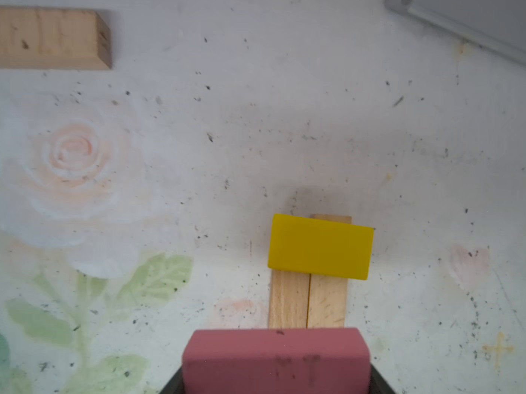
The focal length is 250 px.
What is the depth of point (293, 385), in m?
0.079
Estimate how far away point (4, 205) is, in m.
0.159
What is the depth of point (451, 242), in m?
0.185
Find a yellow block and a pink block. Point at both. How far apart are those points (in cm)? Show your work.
Yellow block: pixel (315, 246), depth ≈ 14.6 cm
Pink block: pixel (263, 378), depth ≈ 7.9 cm
Offset across the image ≈ 4.4 cm
Depth offset = 14.6 - 7.9 = 6.7 cm
Straight-line distance = √(offset across the image² + depth offset²) = √(4.4² + 6.7²) = 8.0 cm
